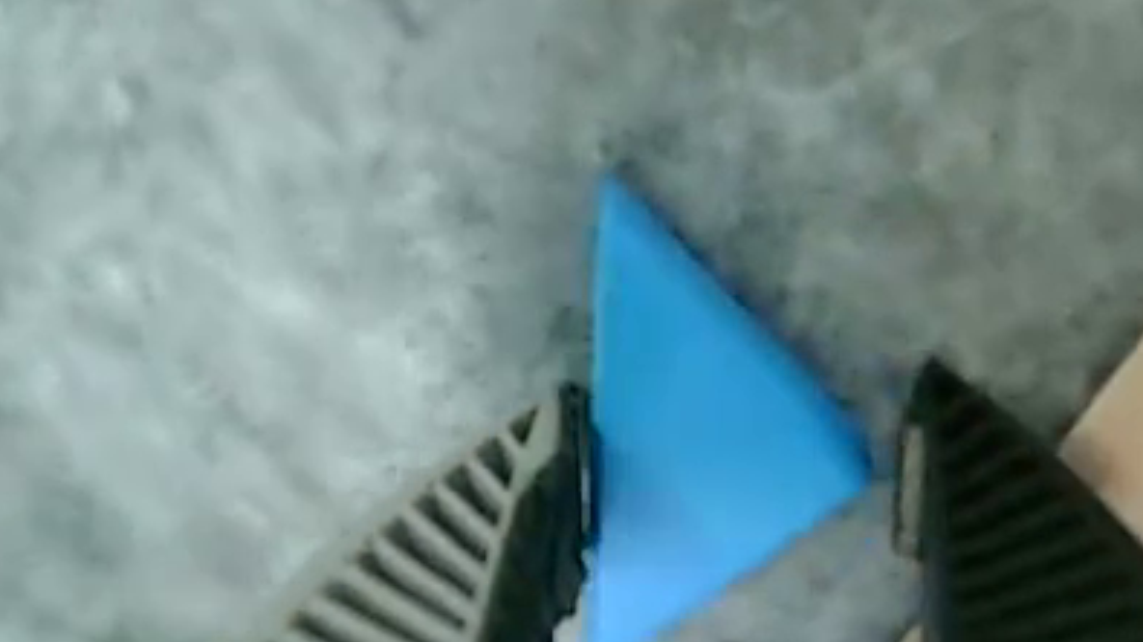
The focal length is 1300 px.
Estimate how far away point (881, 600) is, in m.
0.129
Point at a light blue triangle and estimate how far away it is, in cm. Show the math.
Pixel: (693, 435)
Endpoints: (593, 424), (859, 431)
Size in pixels = √((859 - 593)² + (431 - 424)²) = 266 px
Actual size ≈ 2.3 cm
Depth = focal length · actual size / size in pixels = 1300 · 2.3 / 266 = 11.2 cm
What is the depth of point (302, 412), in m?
0.118
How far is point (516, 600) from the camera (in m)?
0.099
